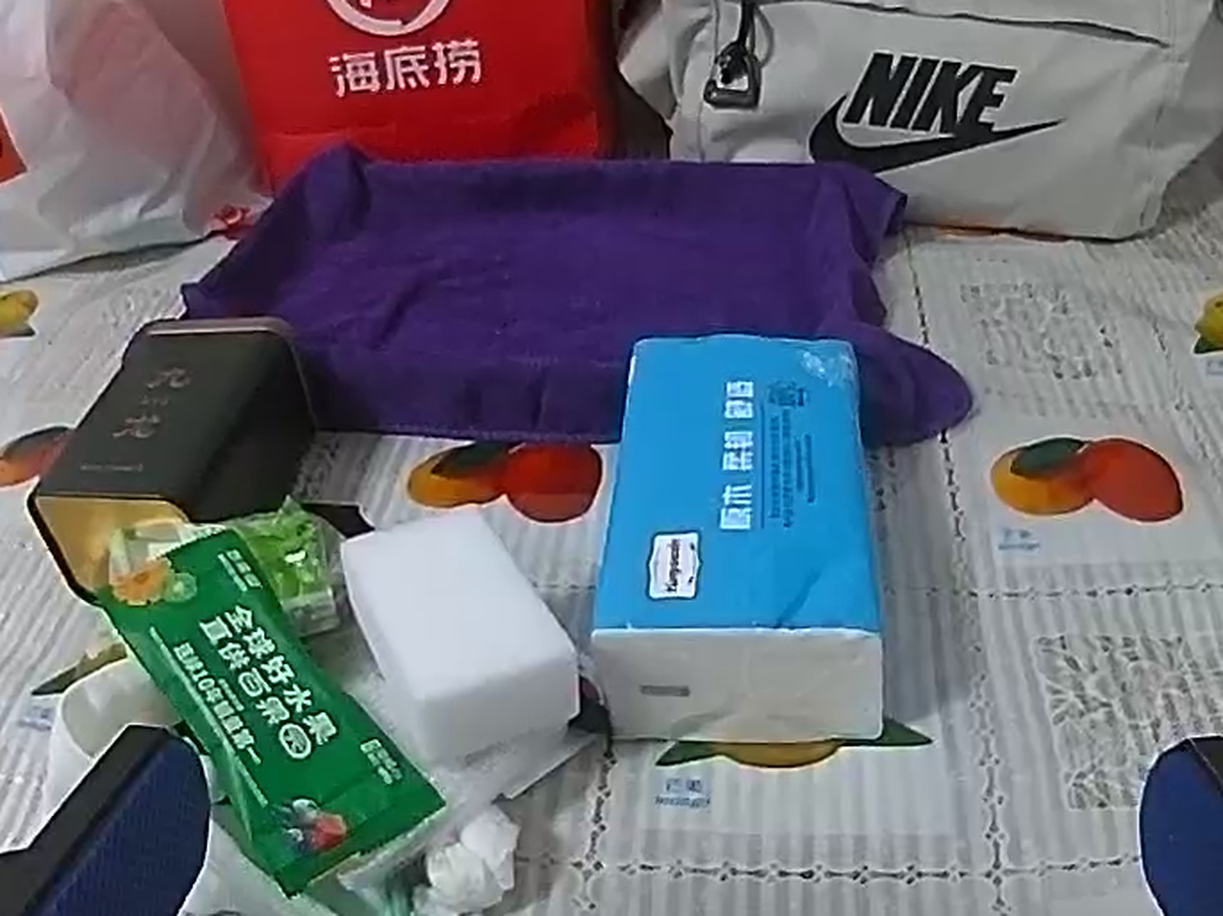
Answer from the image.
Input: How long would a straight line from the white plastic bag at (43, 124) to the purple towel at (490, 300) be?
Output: 11.7 inches
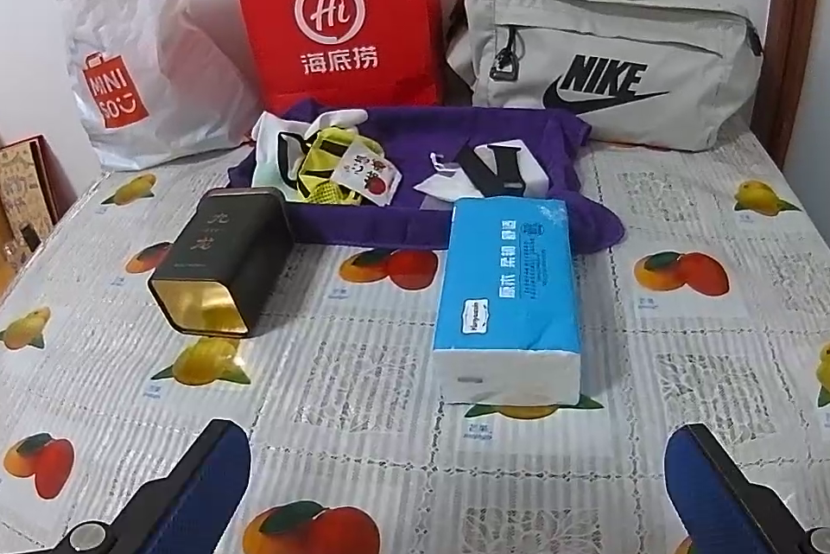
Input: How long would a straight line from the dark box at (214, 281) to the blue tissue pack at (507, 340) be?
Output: 8.3 inches
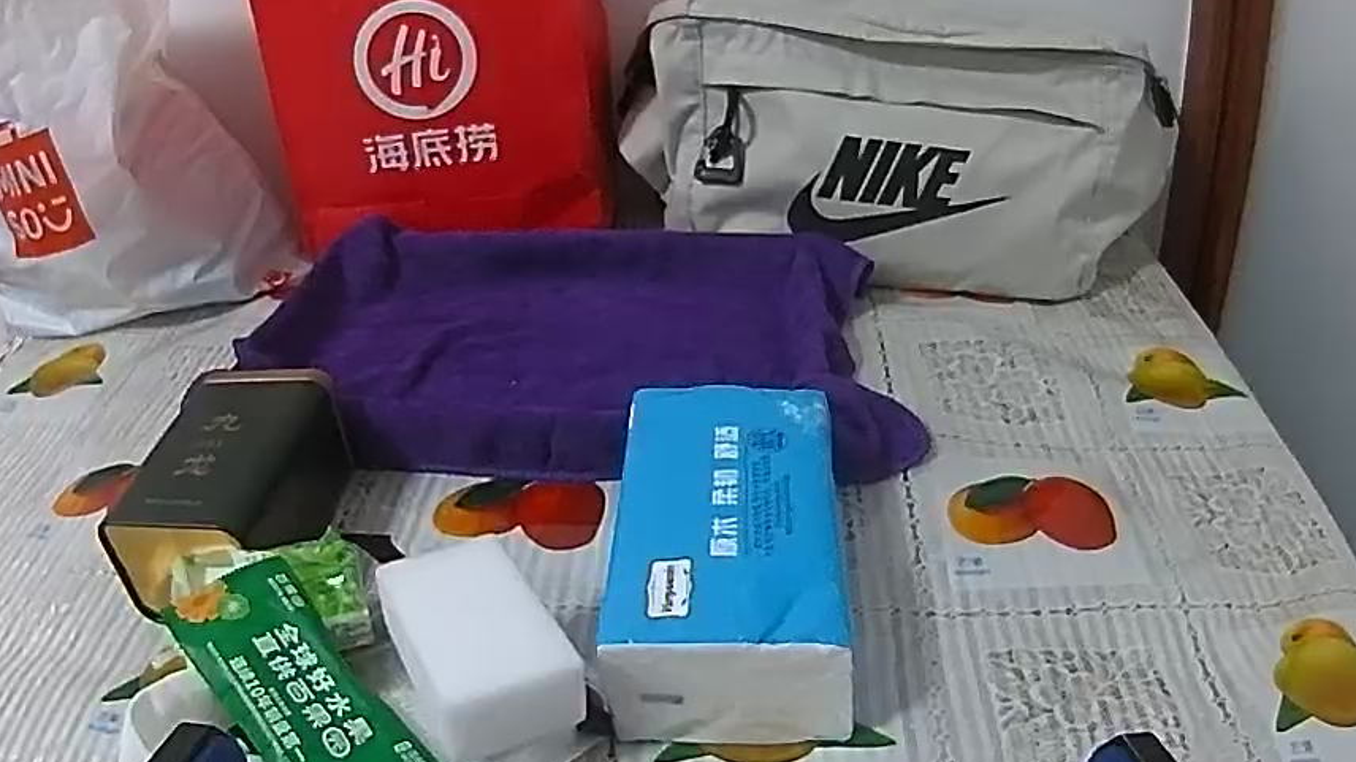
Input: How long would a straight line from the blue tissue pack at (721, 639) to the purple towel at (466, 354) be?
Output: 12.4 inches
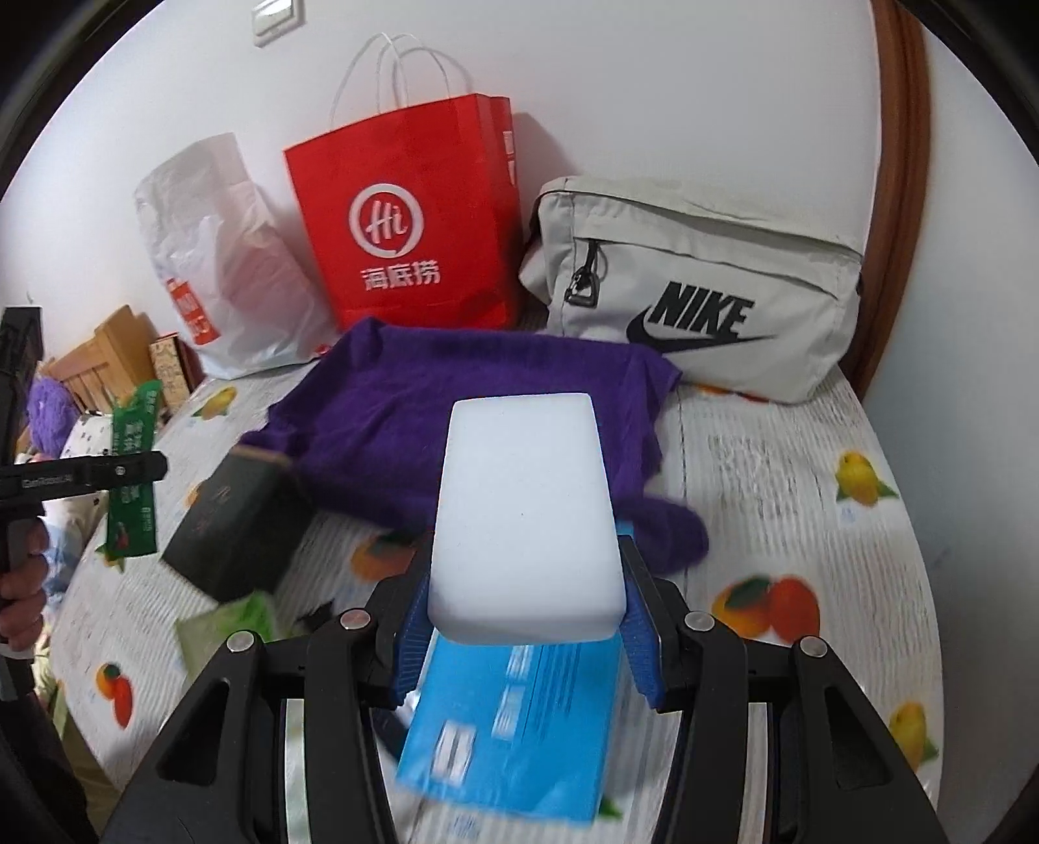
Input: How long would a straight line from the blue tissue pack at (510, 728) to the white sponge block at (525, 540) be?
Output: 3.8 inches
